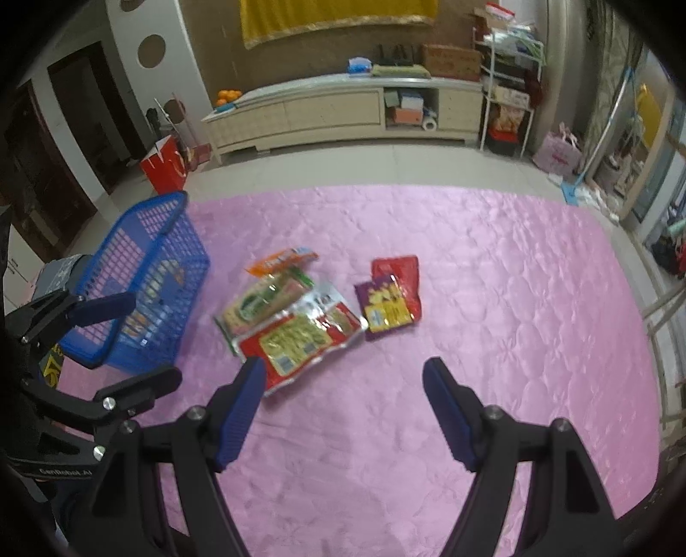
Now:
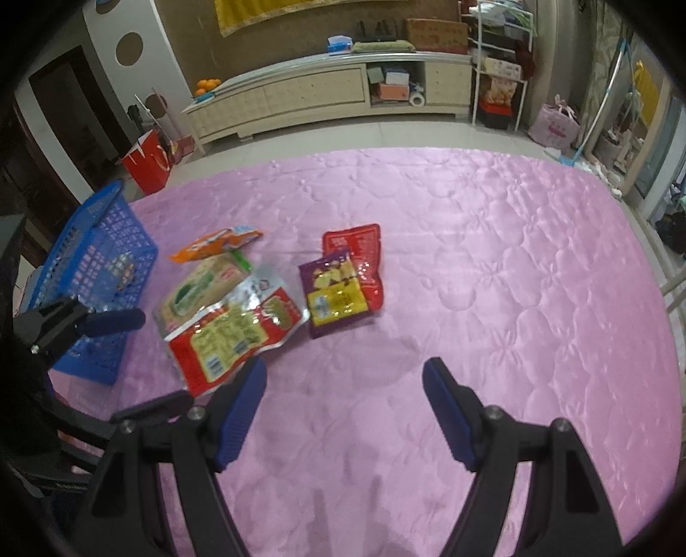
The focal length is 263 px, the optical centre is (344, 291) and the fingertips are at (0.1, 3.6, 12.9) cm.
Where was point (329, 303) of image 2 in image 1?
[382, 315]
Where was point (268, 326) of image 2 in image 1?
[332, 331]
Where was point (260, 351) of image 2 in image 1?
[327, 351]
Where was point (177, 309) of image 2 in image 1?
[243, 315]
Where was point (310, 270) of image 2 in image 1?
[364, 289]
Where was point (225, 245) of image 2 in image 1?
[290, 264]
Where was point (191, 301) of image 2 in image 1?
[257, 309]
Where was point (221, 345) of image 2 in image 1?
[291, 347]
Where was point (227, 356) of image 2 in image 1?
[296, 355]
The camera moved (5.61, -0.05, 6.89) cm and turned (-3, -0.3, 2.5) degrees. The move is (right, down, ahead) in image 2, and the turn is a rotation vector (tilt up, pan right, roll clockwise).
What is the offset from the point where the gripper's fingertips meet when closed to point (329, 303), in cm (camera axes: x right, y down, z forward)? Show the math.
Same point in image 1: (382, 315)
Lens distortion: small
With the camera's turn undone = (382, 315) rotated by (3, 0.3, -2.5) degrees = (384, 299)
Parallax in x = 384 − 329 = 55 px
Pixels from centre = 384 − 344 = 40 px
Depth = (focal length × move right − pixels from centre × move ahead) ÷ parallax = (263 × 5.61 − 40 × 6.89) ÷ 55 = (1475.43 − 275.6) ÷ 55 = 1199.83 ÷ 55 = 21.8 cm
Right of the camera = (x − centre x) × depth ÷ focal length = (329 − 344) × 21.8 ÷ 263 = -1.2 cm
Down from the camera = (y − centre y) × depth ÷ focal length = (303 − 291) × 21.8 ÷ 263 = 1.0 cm
From the fingertips = (right, down, depth) − fingertips = (-1.2, 1.0, 21.8) − (0.1, 3.6, 12.9) = (-1.3, -2.6, 8.9) cm
Between the fingers? no
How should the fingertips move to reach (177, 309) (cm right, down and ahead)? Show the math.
Same point in image 1: (243, 315)
Lens distortion: too large to triangulate
Depth by eye ≈ 23.7 cm
Right of the camera ≈ -17.7 cm
Down from the camera ≈ 2.0 cm
From the fingertips = (right, down, depth) − fingertips = (-17.7, 2.0, 23.7) − (0.1, 3.6, 12.9) = (-17.8, -1.6, 10.8) cm
Between the fingers? no
